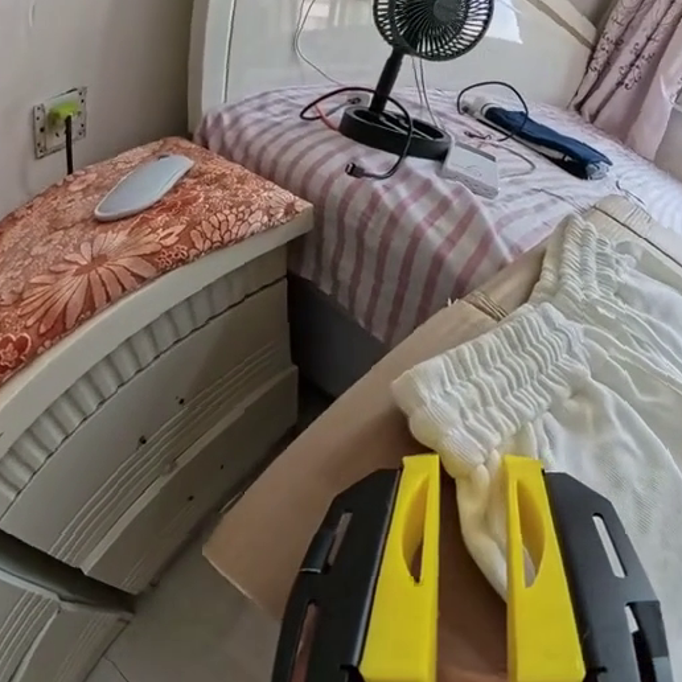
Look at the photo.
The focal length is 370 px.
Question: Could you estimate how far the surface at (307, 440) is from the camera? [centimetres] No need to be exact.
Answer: 24

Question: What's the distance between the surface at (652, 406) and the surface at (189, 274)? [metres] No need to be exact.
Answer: 0.56

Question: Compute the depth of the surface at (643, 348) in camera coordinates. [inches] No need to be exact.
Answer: 12

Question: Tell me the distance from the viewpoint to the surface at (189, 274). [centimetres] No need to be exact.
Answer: 51

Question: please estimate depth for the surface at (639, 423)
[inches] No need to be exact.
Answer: 9

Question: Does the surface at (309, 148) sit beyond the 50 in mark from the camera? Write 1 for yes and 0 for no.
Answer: 0

